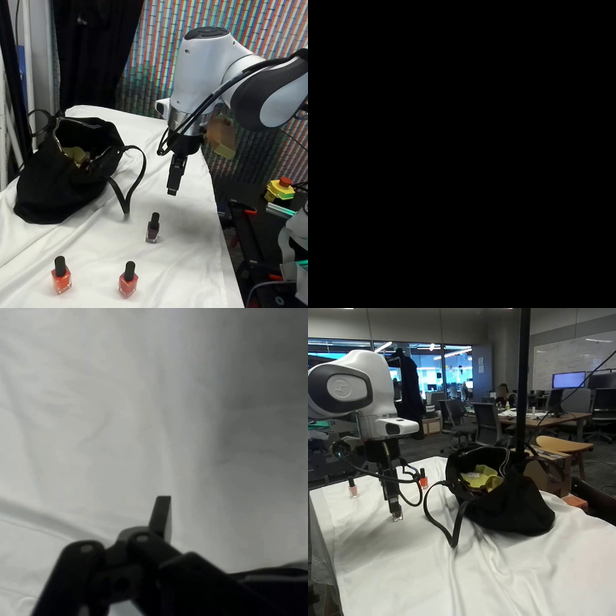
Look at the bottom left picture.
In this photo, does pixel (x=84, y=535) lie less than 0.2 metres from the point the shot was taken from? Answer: nope
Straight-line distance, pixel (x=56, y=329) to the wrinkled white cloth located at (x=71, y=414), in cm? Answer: around 6.7 centimetres
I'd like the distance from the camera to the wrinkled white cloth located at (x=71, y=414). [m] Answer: around 0.279 metres
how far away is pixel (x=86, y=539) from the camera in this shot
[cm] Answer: around 31.6 centimetres
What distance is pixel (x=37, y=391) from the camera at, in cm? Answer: around 28.0 centimetres
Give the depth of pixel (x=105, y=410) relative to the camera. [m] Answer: around 0.270 metres
